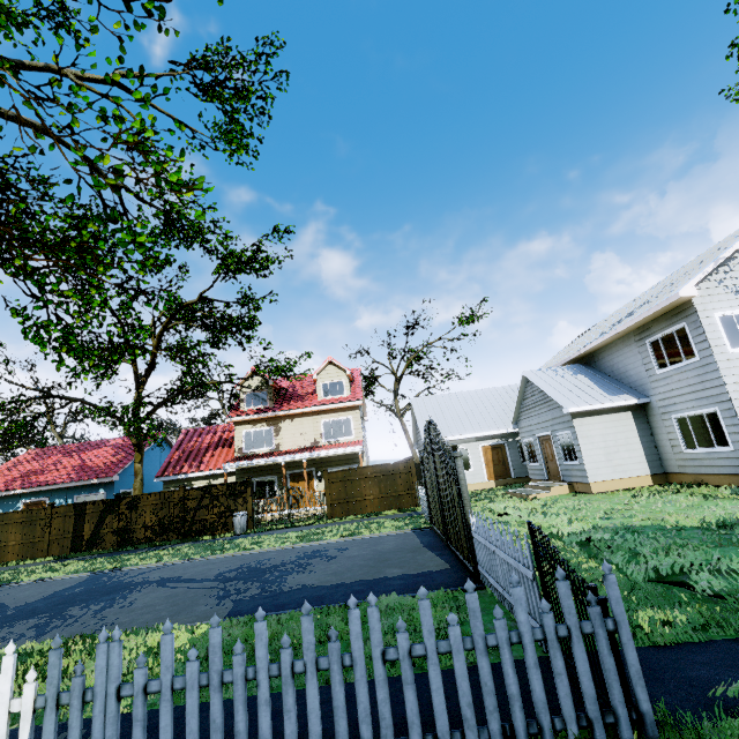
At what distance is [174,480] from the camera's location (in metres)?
23.5

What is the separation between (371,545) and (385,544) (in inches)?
18.0

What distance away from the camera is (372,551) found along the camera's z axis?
10836 mm

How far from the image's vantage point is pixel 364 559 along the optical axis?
9969 mm

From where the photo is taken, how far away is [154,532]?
1823 centimetres

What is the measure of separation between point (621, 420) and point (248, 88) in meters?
23.1

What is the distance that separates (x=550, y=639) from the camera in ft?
9.30

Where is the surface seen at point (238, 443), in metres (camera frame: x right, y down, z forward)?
(-8.20, 4.66, 23.12)

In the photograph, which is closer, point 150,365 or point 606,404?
point 606,404

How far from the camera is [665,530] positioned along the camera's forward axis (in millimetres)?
7938

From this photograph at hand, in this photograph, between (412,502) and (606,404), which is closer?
(606,404)

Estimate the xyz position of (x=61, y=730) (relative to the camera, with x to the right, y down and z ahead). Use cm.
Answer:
(-320, 375, 384)

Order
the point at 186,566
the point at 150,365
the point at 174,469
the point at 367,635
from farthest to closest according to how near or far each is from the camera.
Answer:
the point at 174,469
the point at 150,365
the point at 186,566
the point at 367,635

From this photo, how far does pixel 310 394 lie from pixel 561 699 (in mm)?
22589

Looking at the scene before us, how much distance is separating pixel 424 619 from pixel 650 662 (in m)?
2.72

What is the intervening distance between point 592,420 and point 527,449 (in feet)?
18.8

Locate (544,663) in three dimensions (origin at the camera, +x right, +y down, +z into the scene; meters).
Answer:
(1.84, 3.09, 3.89)

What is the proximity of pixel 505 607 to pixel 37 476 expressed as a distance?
100 feet

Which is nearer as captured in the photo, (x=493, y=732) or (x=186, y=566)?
(x=493, y=732)

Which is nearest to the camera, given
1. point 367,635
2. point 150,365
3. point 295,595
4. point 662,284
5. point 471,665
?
point 471,665

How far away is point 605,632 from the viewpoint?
2.84m

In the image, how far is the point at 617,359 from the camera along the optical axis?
16.5m

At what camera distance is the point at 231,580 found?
9656 mm
